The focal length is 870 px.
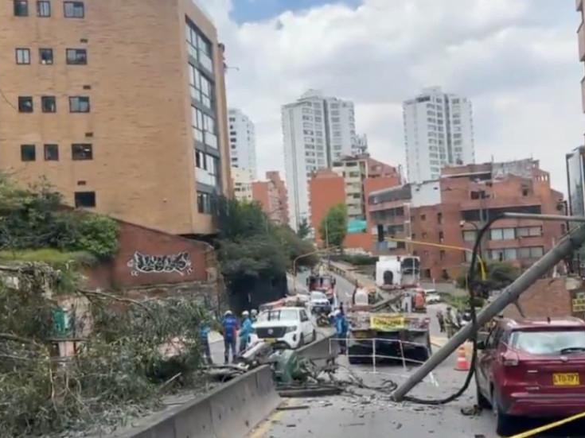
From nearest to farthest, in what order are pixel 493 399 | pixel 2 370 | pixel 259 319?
pixel 2 370
pixel 493 399
pixel 259 319

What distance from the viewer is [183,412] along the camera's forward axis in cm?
1015

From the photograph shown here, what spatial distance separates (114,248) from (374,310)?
62.8 feet

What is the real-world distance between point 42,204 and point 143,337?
112 ft

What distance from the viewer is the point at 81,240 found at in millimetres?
45181

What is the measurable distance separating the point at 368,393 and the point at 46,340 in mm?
7810

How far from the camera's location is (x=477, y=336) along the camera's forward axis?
1672cm

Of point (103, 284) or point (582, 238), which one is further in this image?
point (103, 284)

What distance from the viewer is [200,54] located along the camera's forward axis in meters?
60.3

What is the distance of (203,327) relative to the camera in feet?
47.5

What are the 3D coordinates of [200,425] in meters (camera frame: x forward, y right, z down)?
(10.91, -1.15, 2.60)

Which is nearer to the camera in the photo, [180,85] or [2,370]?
[2,370]

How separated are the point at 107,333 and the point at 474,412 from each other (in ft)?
20.5

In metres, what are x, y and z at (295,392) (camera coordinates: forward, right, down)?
(17.53, 0.06, 3.50)

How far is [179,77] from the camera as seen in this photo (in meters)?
54.2

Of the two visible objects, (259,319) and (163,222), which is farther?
(163,222)

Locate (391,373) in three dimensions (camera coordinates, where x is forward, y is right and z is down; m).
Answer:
(23.81, 2.71, 4.23)

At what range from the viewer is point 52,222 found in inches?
1778

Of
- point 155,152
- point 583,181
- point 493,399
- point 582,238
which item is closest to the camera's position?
point 493,399

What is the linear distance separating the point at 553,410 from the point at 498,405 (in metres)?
0.76

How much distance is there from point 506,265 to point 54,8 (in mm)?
46293

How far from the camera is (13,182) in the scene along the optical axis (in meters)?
46.4

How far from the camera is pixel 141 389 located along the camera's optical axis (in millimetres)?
11659
